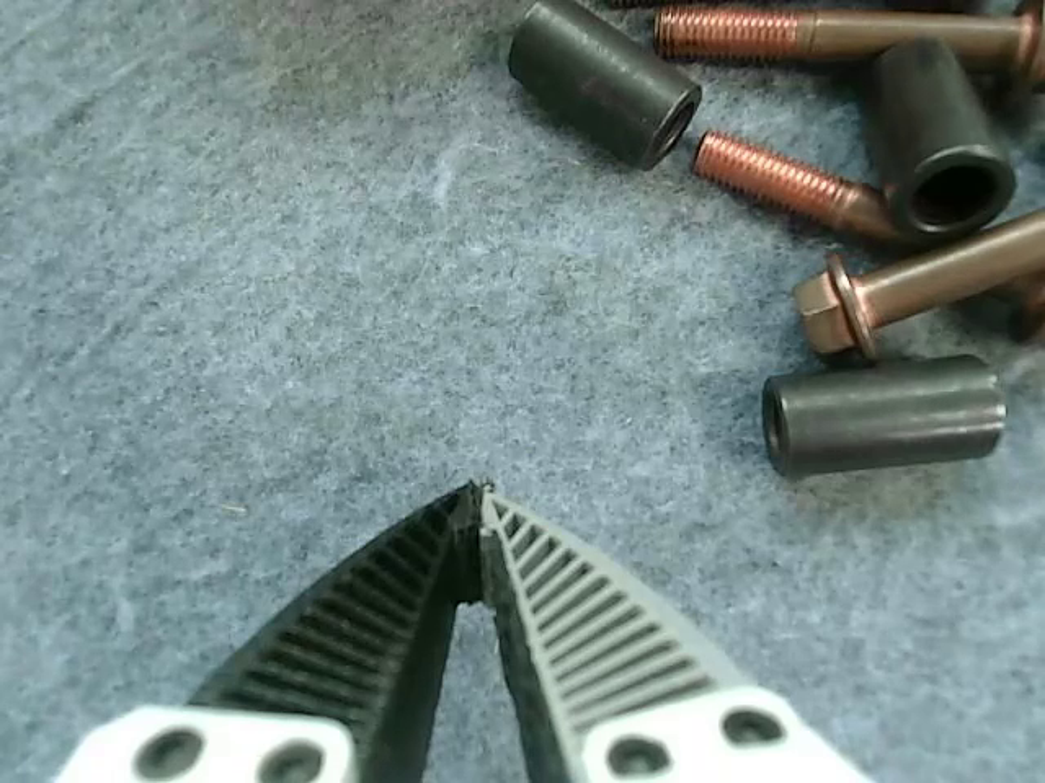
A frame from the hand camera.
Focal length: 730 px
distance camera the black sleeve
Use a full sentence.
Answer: The black sleeve has a depth from the camera of 4.7 inches.
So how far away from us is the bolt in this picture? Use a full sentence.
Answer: The camera is separated from the bolt by 4.8 inches.
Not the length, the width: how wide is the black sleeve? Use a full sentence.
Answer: Side to side, the width of the black sleeve is about 0.7 inches.
